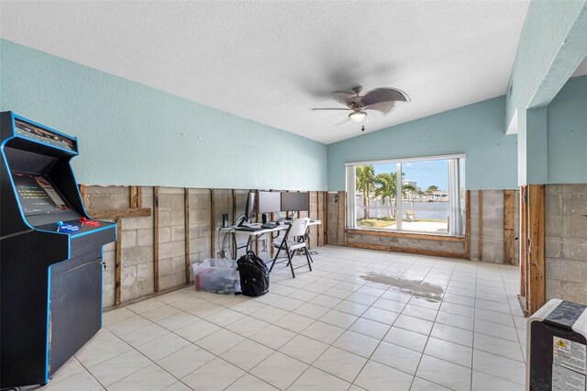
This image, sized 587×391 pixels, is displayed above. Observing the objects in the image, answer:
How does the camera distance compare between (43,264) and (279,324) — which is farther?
(279,324)

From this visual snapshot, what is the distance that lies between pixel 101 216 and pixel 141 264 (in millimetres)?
744

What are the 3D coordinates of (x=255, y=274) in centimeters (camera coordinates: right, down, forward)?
(-47, 98, 324)

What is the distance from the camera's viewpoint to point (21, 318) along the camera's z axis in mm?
1656

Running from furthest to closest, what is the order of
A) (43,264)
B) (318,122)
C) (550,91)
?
(318,122)
(550,91)
(43,264)

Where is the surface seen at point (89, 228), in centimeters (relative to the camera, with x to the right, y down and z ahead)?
(-149, 24, 191)

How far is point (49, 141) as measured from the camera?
6.14 feet

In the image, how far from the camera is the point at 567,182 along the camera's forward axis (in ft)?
8.14

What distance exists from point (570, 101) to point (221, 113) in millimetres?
4170

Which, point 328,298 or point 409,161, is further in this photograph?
point 409,161

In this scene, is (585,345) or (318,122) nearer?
(585,345)

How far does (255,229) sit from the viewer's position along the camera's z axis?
382 cm

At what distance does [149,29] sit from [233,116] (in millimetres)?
2064

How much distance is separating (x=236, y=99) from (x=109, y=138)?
1633 millimetres

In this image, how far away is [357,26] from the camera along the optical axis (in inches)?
93.0

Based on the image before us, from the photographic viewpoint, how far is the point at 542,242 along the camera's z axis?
2562 mm

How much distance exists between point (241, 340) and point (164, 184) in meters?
2.12

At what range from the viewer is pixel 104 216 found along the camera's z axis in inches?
108

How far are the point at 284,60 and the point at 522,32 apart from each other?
2.54 meters

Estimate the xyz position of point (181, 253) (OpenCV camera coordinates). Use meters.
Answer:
(-1.51, 0.78, 3.52)

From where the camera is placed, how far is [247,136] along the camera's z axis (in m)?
4.49

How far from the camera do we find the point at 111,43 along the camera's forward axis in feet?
7.60

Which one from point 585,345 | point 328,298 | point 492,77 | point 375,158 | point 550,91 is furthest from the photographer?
point 375,158
